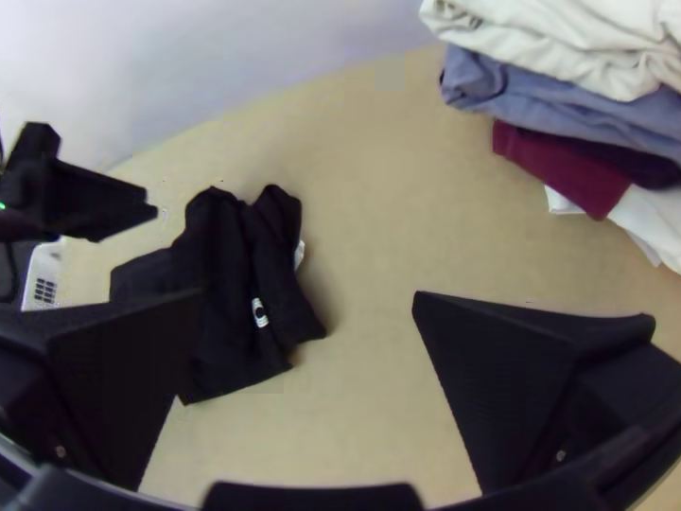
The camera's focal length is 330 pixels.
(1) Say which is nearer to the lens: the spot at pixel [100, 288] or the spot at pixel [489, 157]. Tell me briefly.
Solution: The spot at pixel [489, 157] is in front.
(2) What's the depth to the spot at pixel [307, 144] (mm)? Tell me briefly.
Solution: About 369 mm.
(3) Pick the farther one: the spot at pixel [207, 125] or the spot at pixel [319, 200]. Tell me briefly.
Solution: The spot at pixel [207, 125] is further away.
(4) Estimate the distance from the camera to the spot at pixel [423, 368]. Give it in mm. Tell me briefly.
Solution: Around 259 mm.
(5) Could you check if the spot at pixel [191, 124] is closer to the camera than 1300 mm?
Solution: yes
